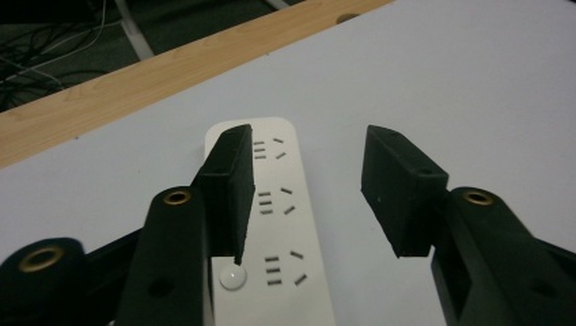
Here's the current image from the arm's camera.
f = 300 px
**Question:** What's the round white button's width in centimetres?
**Answer:** 1.5 centimeters

**Question:** Along the viewing direction, how far away is the strip?
A: 18.3 centimeters
B: 32.7 centimeters
**Answer:** A

**Question:** Guess how far the round white button is from the lens.
A: 16.5 centimeters
B: 32.9 centimeters
**Answer:** A

**Question:** I'm wondering how far the round white button at pixel column 232, row 279 is from the strip at pixel column 272, row 224.
A: 7.2 centimeters
B: 1.1 centimeters
C: 3.9 centimeters
D: 2.1 centimeters
**Answer:** C

